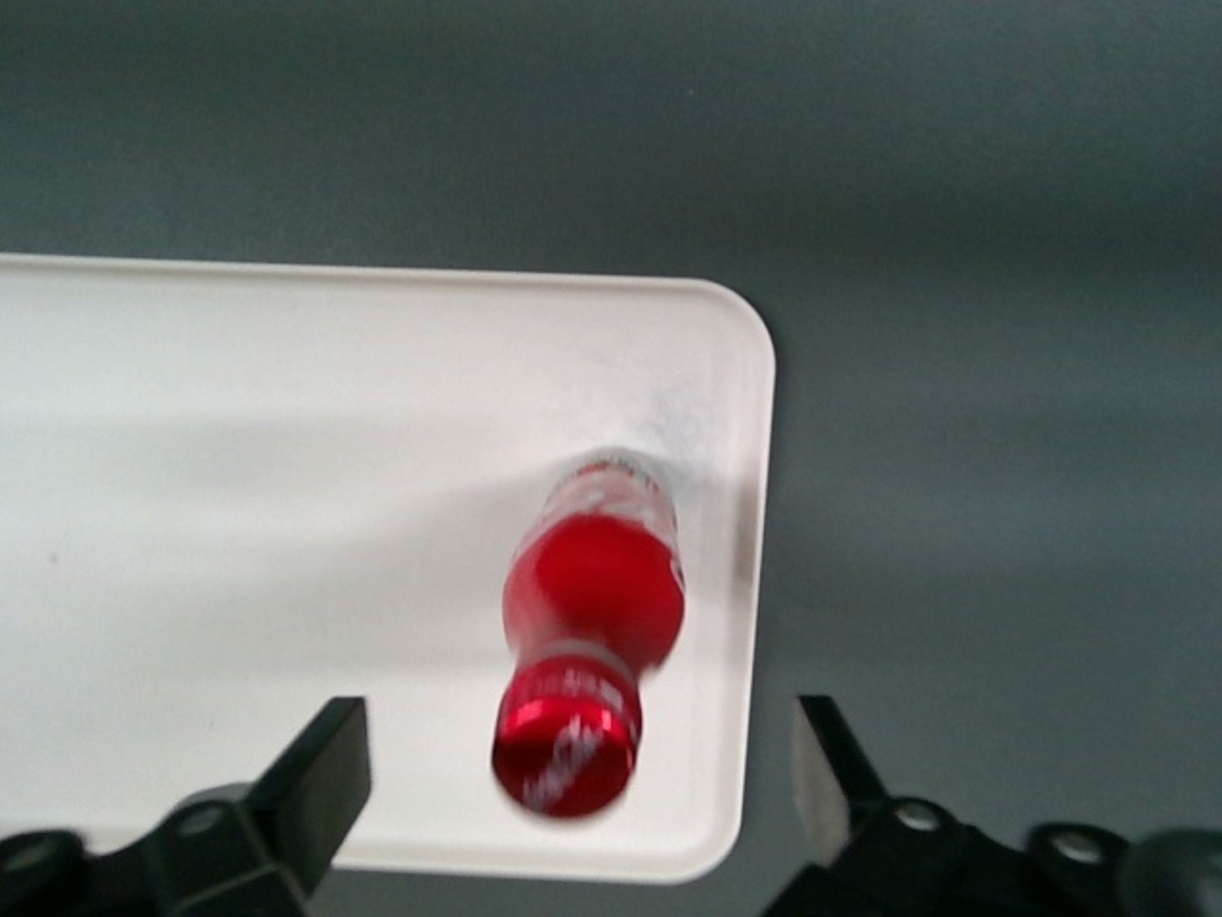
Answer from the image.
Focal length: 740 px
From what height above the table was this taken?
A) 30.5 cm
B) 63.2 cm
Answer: A
